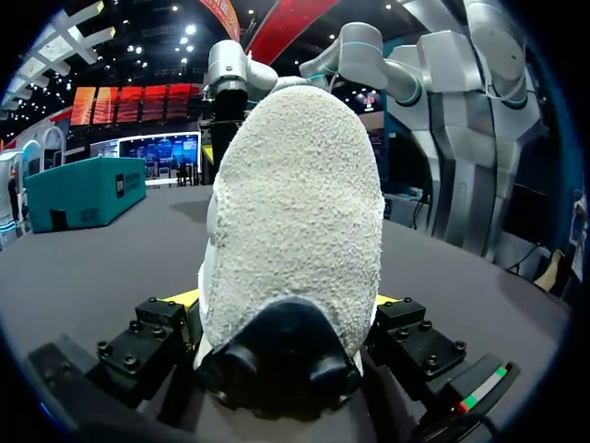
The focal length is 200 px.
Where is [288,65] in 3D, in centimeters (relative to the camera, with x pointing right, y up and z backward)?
(-1.0, 487.1, -468.7)

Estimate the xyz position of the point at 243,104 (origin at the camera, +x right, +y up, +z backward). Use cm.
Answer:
(-9.1, 23.6, -34.0)

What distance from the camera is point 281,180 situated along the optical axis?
5.9 cm

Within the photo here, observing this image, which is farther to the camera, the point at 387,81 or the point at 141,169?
the point at 141,169

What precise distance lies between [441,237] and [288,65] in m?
6.48

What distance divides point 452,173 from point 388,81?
1.178ft

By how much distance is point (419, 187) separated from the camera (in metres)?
1.02

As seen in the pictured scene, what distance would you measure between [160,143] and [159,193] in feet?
19.39

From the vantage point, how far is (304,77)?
0.68 m

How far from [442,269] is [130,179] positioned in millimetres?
700

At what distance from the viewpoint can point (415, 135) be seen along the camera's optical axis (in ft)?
1.70

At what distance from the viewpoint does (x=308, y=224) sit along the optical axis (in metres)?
0.06

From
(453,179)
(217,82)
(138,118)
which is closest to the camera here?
(217,82)

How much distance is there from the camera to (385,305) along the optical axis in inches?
3.04

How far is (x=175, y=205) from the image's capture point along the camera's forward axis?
1.547 ft

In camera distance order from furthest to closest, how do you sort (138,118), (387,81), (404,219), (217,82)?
(138,118) > (404,219) > (387,81) > (217,82)

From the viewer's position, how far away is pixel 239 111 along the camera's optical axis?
34.9 centimetres

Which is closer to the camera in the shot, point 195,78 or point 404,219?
point 404,219

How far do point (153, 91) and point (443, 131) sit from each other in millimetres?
7311

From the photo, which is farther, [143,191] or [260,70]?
[143,191]

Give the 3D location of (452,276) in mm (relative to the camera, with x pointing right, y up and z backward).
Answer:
(206, -70, -173)

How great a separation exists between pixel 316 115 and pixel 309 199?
30 mm

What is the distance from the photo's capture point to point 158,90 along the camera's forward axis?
4.22m
